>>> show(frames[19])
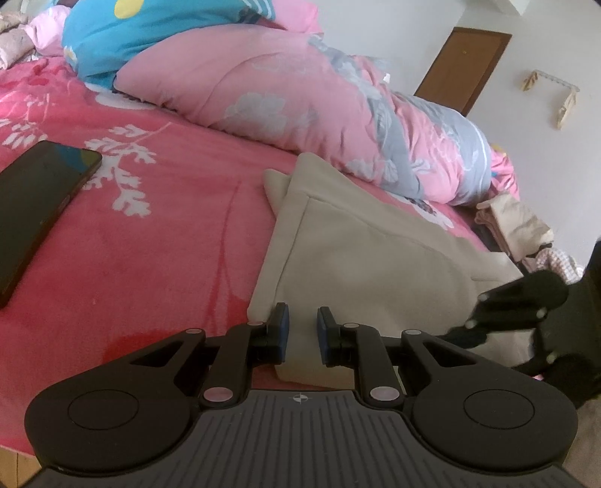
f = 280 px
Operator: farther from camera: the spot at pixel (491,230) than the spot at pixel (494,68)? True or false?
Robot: False.
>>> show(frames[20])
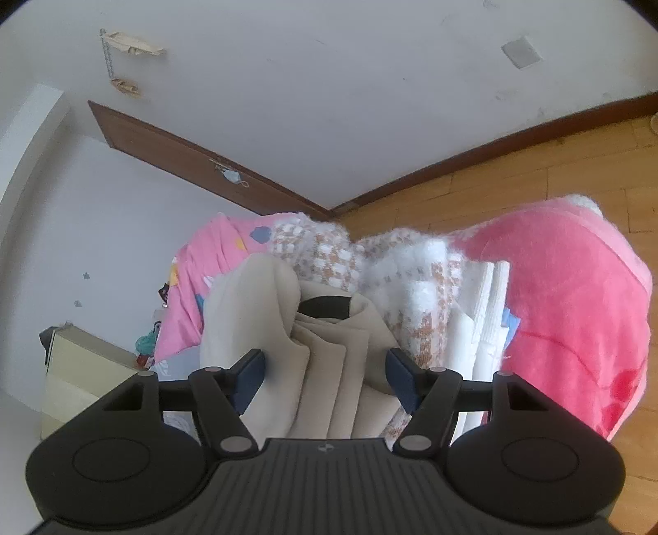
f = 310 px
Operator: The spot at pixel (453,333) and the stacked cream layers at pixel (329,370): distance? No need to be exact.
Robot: Close to 3 inches.
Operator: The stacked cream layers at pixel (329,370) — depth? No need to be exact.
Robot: That's 5 inches.
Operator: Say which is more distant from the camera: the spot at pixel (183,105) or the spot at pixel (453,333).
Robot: Farther: the spot at pixel (183,105)
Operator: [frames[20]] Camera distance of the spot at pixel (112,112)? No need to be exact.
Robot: The spot at pixel (112,112) sits about 58 inches away.
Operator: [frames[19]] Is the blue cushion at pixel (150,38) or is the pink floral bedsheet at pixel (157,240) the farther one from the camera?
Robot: The blue cushion is the more distant one.
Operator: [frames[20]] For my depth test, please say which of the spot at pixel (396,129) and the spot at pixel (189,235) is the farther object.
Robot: That's the spot at pixel (189,235).
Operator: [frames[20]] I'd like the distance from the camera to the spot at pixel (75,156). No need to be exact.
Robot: Looks like 79 inches.
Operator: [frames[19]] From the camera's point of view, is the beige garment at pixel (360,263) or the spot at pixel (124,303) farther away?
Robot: Looks like the beige garment at pixel (360,263).
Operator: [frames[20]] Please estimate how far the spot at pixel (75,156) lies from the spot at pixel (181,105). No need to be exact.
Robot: Best guess: 70 inches.
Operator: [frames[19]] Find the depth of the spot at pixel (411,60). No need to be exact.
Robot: Estimated at 90 inches.
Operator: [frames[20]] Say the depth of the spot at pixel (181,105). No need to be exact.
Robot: Approximately 51 inches.
